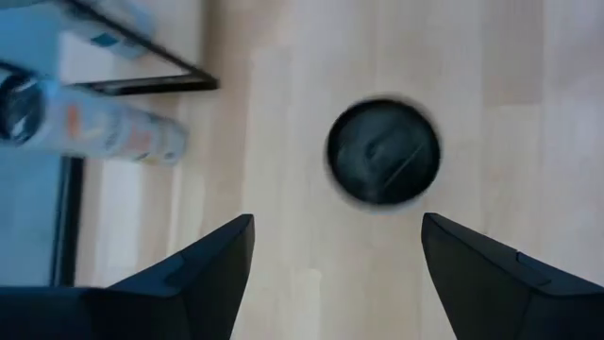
Do I correct left or right to get aligned with the canned beverage at (58, 117)? Answer in a sentence.
=> The lateral correction needed for the canned beverage at (58, 117) is to the left.
What's the z-distance of the canned beverage at (58, 117) from the camera? Roughly is fine. Answer in a sentence.
=> The range from the camera to the canned beverage at (58, 117) is 9 inches.
quick one: wrist camera frame, up or down for the fingers to point at the canned beverage at (58, 117)
Answer in a sentence.
=> In image space, the end effector points at the canned beverage at (58, 117) after moving up.
